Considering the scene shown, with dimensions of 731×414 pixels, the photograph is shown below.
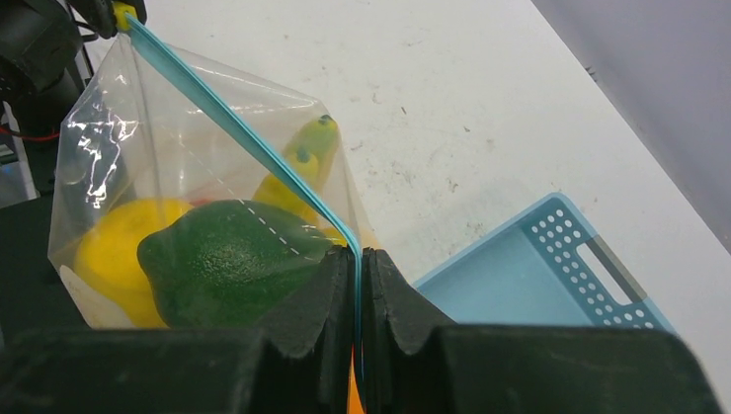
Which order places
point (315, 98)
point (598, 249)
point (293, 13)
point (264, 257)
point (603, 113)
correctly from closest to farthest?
point (264, 257), point (598, 249), point (315, 98), point (293, 13), point (603, 113)

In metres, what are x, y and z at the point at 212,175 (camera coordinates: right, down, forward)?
(-0.064, -0.013, 0.180)

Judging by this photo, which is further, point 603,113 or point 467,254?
point 603,113

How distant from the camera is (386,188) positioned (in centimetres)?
52.8

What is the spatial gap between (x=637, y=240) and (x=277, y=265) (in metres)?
0.591

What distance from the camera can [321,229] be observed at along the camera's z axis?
0.161m

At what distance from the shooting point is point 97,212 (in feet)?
0.593

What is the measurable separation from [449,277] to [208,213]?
14.72 inches

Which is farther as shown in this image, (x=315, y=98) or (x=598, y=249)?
(x=315, y=98)

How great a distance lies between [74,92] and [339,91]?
302 mm

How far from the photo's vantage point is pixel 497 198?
0.560 m

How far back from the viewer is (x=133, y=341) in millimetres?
33

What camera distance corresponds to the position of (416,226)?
0.515 meters

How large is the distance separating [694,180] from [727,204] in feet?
0.174

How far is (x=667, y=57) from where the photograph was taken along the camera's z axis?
2.067 ft

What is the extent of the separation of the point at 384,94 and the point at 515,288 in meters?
0.304

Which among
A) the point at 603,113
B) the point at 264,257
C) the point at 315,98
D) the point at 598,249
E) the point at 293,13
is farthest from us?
the point at 603,113

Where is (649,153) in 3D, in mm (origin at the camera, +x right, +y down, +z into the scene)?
(445, -83, 662)

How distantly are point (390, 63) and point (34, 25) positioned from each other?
412 mm

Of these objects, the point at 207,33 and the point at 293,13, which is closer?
the point at 207,33

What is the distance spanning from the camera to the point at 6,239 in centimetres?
40.3

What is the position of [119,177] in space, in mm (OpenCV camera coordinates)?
(-106, -13, 183)

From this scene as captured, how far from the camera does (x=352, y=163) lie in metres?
0.531
